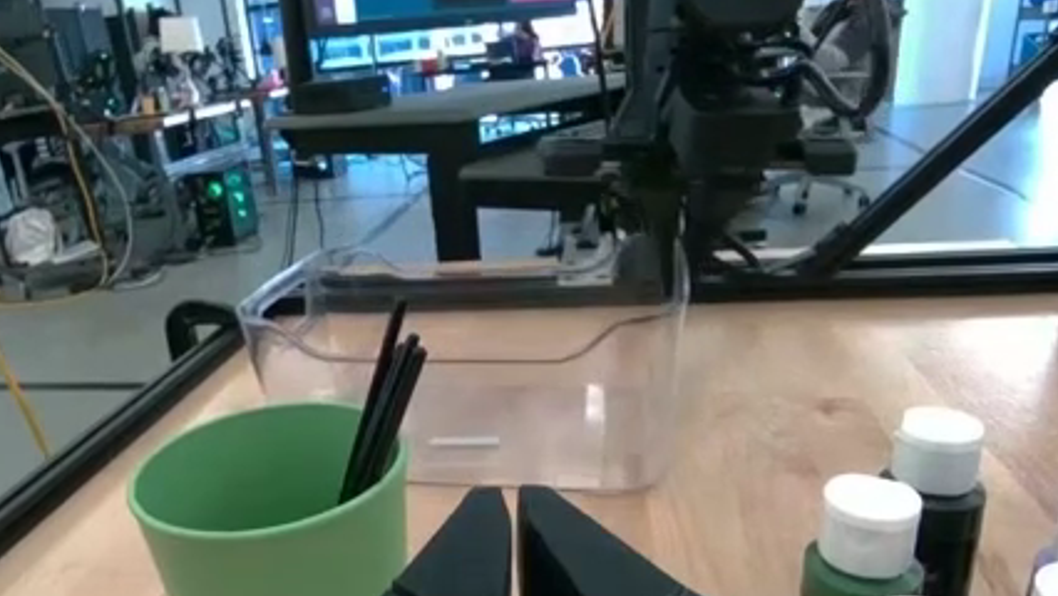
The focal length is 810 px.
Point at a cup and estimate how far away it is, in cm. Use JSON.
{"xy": [276, 559], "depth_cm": 21.4}
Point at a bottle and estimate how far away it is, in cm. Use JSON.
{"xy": [860, 567], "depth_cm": 23.6}
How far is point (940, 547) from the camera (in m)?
0.271
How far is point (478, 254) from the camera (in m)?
1.243
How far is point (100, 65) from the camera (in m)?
4.361
